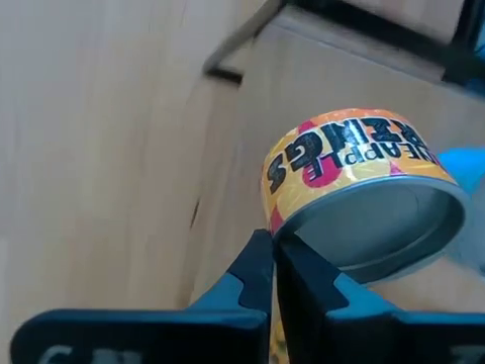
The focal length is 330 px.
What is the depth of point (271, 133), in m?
0.150
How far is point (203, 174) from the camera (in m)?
0.296
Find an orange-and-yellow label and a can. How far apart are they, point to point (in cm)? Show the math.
Orange-and-yellow label: at (353, 146), depth ~ 10.1 cm
Can: at (349, 208), depth ~ 11.9 cm
Gap across the image ~ 2.1 cm
Depth gap = 11.9 - 10.1 = 1.8 cm
Distance = sqrt(gap across the image**2 + depth gap**2) = sqrt(2.1**2 + 1.8**2) = 2.8 cm
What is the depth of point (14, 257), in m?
0.267
